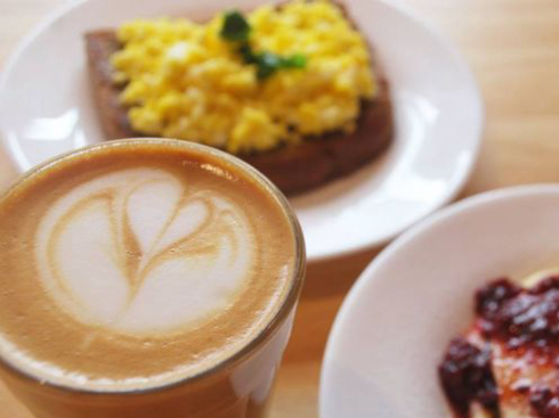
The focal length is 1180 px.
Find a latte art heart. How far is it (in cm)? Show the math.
Location: (143, 252)
Edge pixels: (35, 250), (252, 256)
Size in the image = sqrt((252 - 35)^2 + (256 - 250)^2) = 217 px
Physical size: about 5.8 cm
Depth = focal length * physical size / size in the image = 1180 * 5.8 / 217 = 31.5 cm
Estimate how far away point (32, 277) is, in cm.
30.7
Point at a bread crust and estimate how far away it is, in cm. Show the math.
Location: (272, 162)
Edge pixels: (91, 87), (377, 155)
Size in the image = sqrt((377 - 91)^2 + (155 - 87)^2) = 294 px
Physical size: about 11.3 cm
Depth = focal length * physical size / size in the image = 1180 * 11.3 / 294 = 45.4 cm
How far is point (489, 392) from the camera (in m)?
0.37
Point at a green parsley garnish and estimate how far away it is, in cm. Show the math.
Location: (251, 57)
Edge pixels: (223, 23), (302, 67)
Size in the image = sqrt((302 - 223)^2 + (67 - 23)^2) = 90 px
Physical size: about 3.5 cm
Depth = focal length * physical size / size in the image = 1180 * 3.5 / 90 = 45.9 cm
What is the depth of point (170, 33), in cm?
47.0
